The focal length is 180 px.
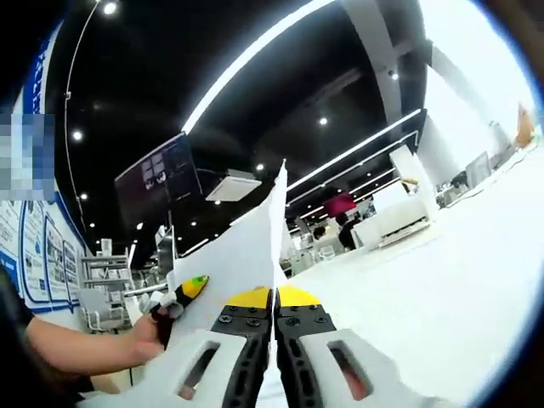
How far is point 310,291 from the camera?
47.5cm

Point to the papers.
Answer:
[246, 255]

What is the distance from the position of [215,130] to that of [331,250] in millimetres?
2422

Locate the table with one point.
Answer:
(441, 272)

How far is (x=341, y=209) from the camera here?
116.47 inches

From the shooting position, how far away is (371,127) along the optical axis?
11.109 feet

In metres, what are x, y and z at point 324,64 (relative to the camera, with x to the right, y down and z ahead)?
(0.720, -1.978, 1.822)

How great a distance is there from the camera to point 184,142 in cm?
78.1

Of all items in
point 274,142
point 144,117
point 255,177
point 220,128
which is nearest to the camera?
point 144,117

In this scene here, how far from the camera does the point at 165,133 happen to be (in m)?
2.161

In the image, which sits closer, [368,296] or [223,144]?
[368,296]

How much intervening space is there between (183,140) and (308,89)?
7.485 ft

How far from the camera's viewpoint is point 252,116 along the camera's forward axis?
98.08 inches

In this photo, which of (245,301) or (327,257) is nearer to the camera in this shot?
(245,301)

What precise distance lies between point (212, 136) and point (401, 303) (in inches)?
117.13

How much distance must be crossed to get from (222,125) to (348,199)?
2.464 m

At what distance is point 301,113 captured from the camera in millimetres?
2687

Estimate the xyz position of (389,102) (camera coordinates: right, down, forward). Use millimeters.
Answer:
(2400, -2135, 2612)

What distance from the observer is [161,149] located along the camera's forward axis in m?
0.784
